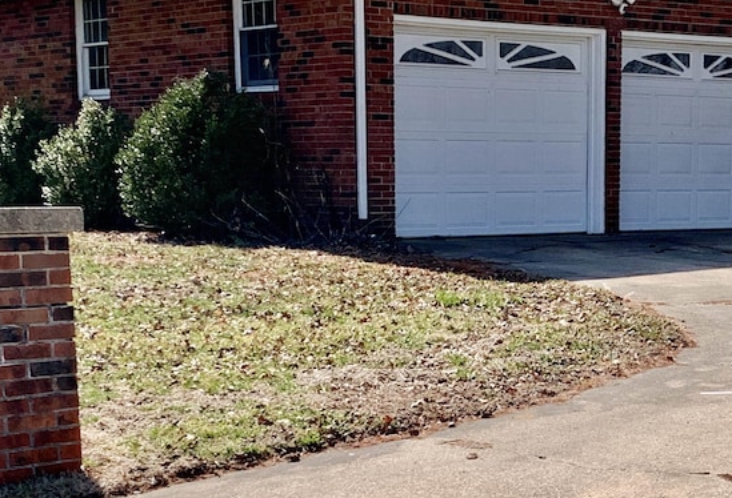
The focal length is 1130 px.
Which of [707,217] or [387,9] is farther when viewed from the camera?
[707,217]

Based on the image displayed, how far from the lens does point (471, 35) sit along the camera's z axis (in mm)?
13850

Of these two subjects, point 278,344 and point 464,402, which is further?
point 278,344

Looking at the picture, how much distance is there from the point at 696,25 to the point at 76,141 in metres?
8.36

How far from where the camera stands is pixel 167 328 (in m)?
8.38

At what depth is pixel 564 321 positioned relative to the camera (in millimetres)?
8570

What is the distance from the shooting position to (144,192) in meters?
13.1

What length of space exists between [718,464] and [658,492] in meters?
0.52

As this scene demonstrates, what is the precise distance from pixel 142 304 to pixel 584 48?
780 centimetres

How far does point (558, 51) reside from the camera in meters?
14.5

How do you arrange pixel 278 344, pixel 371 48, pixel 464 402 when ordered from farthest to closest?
pixel 371 48, pixel 278 344, pixel 464 402

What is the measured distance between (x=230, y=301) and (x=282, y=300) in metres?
0.43

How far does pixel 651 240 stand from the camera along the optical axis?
46.8ft

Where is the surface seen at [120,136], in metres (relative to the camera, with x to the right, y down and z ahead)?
(-3.14, -1.44, 14.53)

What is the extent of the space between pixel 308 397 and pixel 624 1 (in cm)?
980

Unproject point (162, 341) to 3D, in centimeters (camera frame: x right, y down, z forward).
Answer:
(-142, 65, 789)

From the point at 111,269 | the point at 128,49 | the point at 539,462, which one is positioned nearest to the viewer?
the point at 539,462

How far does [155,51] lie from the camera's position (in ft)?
49.8

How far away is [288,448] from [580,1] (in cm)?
1024

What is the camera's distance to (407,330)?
8209 mm

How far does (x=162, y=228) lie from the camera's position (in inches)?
523

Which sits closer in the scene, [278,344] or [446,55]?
[278,344]

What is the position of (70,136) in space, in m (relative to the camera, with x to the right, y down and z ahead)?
(-3.77, -1.44, 14.44)
